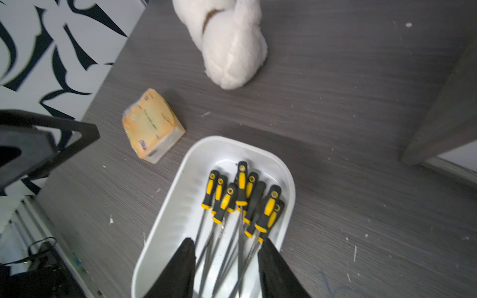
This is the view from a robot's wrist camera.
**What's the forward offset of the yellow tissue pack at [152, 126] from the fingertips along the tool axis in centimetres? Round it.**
The forward offset of the yellow tissue pack at [152, 126] from the gripper's fingertips along the approach axis is 25 cm.

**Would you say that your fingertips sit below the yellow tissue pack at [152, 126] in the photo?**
Yes.

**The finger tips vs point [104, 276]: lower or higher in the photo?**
In the photo, the finger tips appear higher than point [104, 276].

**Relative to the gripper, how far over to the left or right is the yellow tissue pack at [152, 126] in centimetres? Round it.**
The side-to-side move that centers the gripper on the yellow tissue pack at [152, 126] is 16 cm left.

